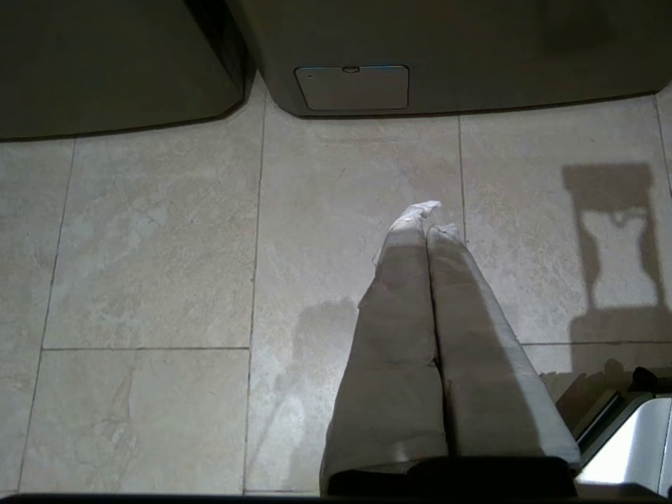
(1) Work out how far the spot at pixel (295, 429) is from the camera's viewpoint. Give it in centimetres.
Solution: About 69.2 centimetres
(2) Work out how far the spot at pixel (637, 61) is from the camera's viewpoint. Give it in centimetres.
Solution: About 63.5 centimetres
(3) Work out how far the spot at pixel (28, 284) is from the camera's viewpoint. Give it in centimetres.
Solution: About 80.6 centimetres
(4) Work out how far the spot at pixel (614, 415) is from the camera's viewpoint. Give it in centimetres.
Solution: About 42.1 centimetres
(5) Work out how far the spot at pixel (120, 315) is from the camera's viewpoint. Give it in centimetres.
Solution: About 77.0 centimetres
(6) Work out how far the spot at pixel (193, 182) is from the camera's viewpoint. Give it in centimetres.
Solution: About 81.0 centimetres
